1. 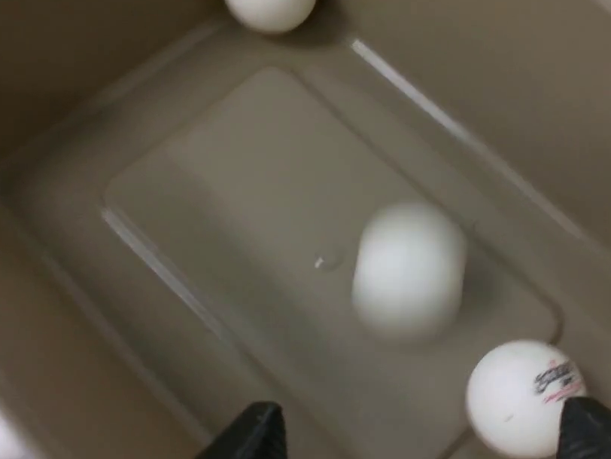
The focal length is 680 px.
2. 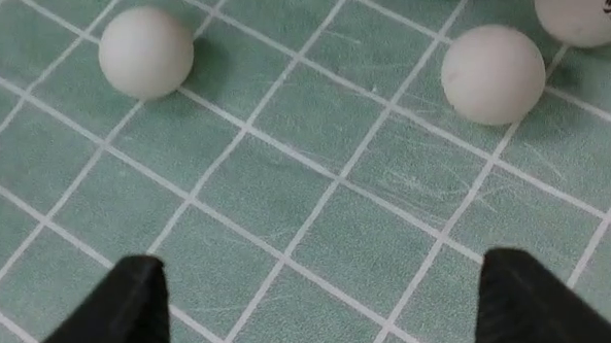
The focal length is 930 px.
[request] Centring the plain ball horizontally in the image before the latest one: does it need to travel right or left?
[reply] Left
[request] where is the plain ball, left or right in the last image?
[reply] Left
